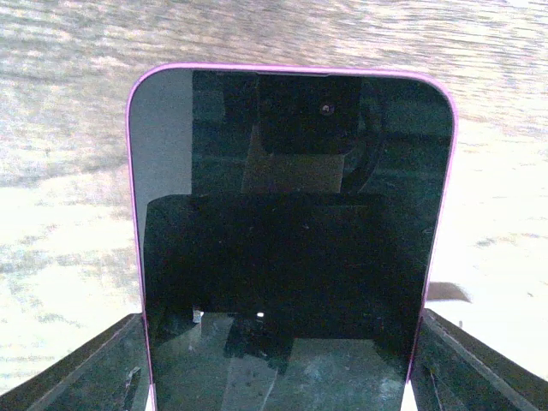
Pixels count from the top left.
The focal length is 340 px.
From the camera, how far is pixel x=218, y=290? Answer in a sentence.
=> I'd say 0.082 metres.
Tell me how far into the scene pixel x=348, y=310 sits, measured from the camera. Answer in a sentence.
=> The camera is 0.083 metres from pixel x=348, y=310.
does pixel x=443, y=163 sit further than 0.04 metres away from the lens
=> yes
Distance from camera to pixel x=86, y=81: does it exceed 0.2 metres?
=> no
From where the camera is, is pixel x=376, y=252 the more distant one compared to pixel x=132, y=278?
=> no
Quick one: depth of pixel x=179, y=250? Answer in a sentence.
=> It's about 0.079 metres away.
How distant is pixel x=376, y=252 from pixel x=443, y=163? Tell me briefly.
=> Close to 0.025 metres.
